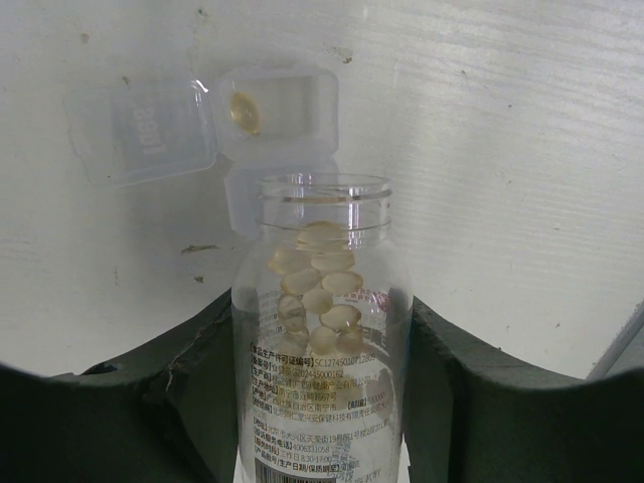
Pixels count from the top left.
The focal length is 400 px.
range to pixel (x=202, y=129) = 14.6 cm.
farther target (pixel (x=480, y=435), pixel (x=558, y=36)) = Pixel (x=558, y=36).
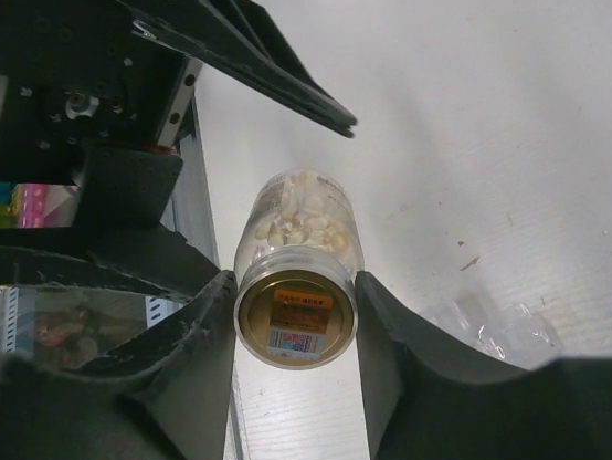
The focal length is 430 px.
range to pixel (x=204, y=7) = 14.3 cm.
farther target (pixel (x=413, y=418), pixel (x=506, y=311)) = Pixel (x=506, y=311).
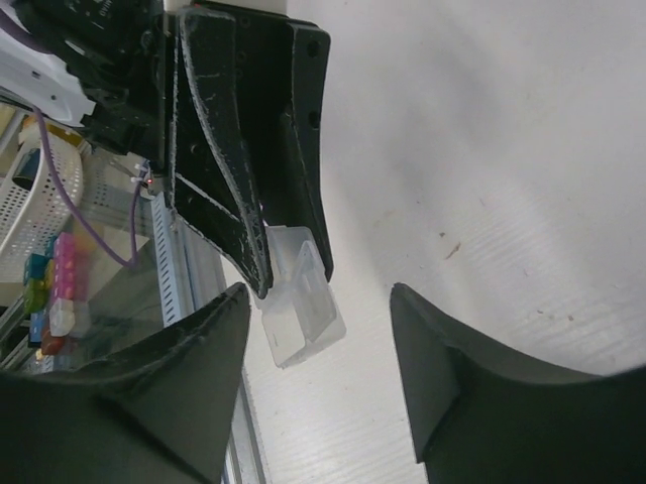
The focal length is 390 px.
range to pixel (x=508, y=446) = 6.1 cm.
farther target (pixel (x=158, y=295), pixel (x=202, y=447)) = Pixel (x=158, y=295).
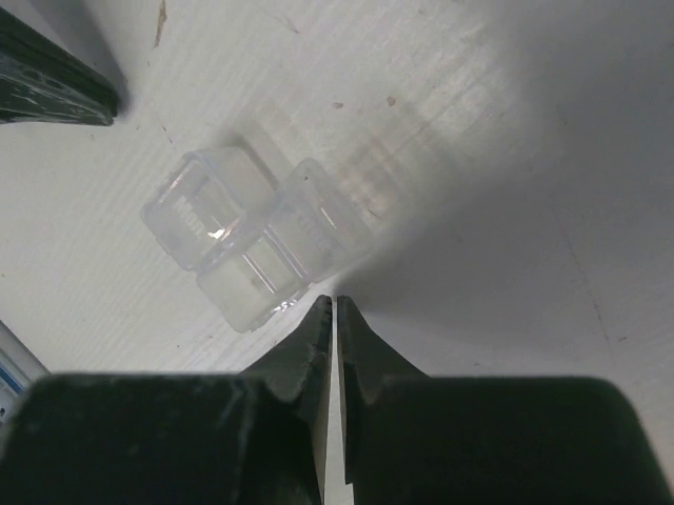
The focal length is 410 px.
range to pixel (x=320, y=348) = 9.7 cm.
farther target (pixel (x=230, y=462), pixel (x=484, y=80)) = Pixel (x=484, y=80).
